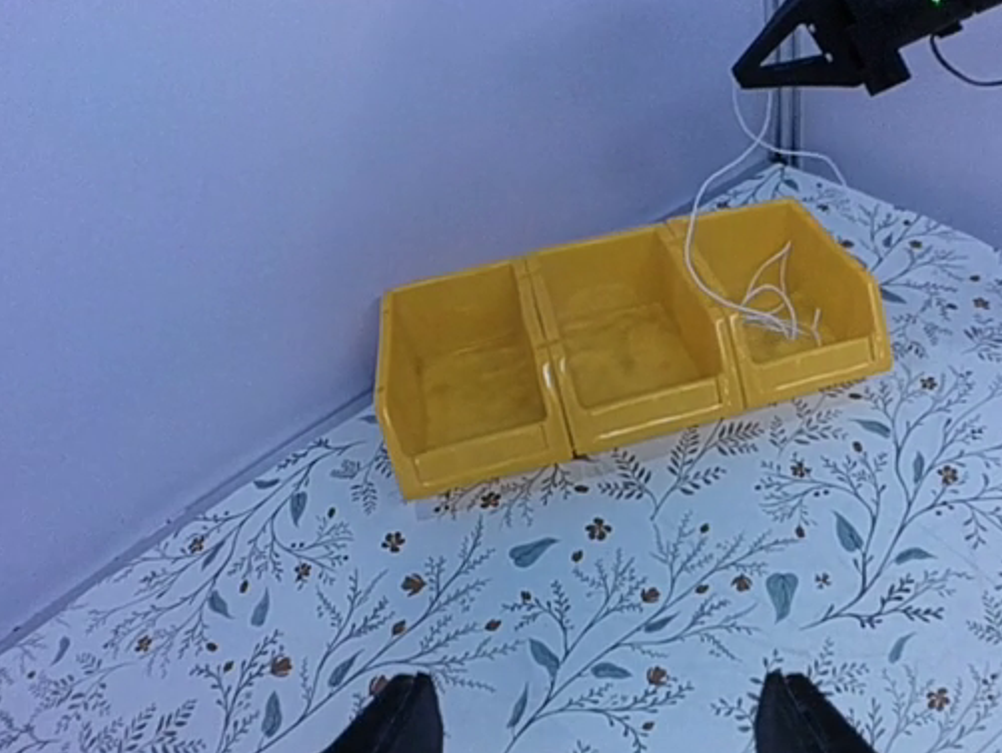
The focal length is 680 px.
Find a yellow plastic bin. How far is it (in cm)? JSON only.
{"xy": [468, 402], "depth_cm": 53.3}
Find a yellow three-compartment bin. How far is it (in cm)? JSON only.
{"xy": [551, 356], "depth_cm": 44.5}
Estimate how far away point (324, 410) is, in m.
0.56
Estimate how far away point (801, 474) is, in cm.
44.3
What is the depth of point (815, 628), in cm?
35.9
